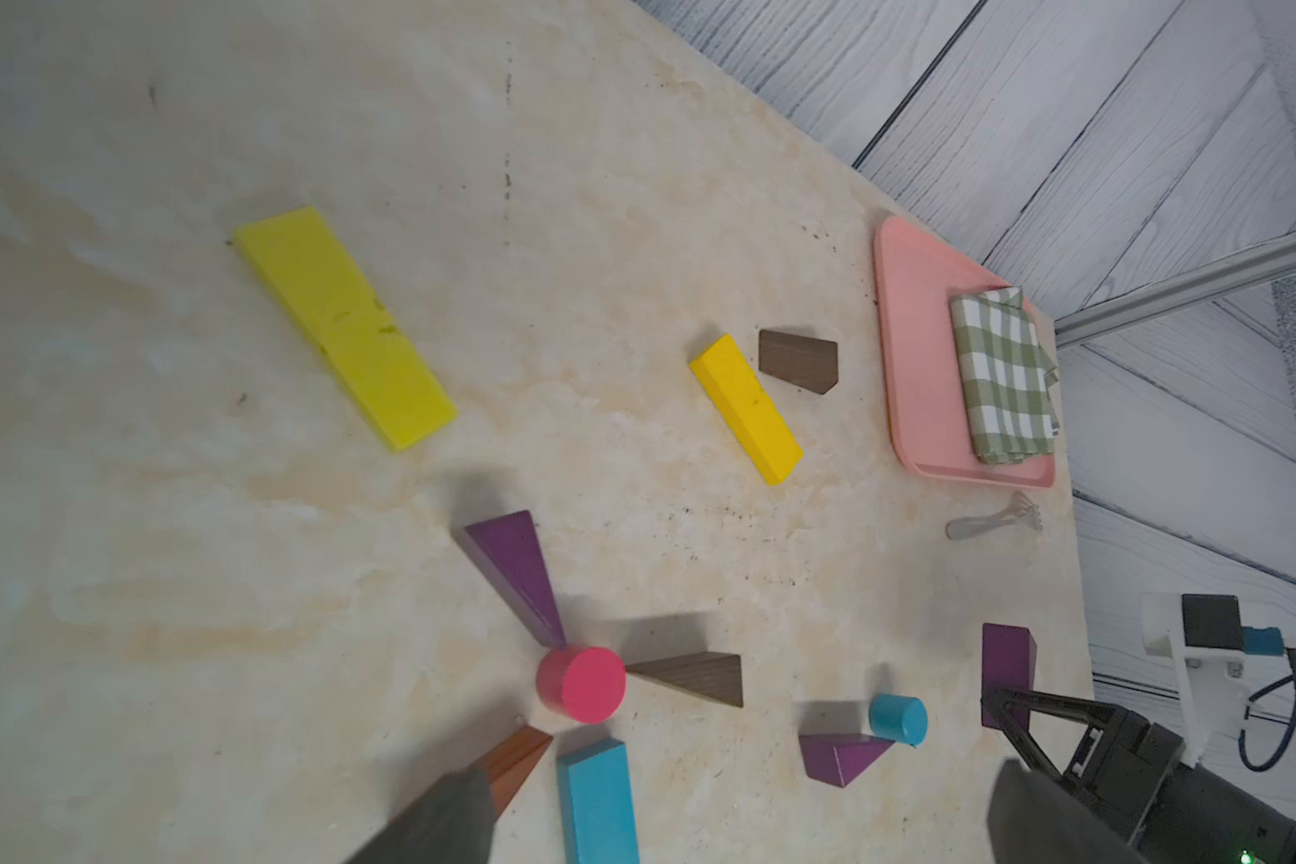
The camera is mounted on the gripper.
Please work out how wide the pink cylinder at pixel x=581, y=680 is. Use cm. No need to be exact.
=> roughly 4 centimeters
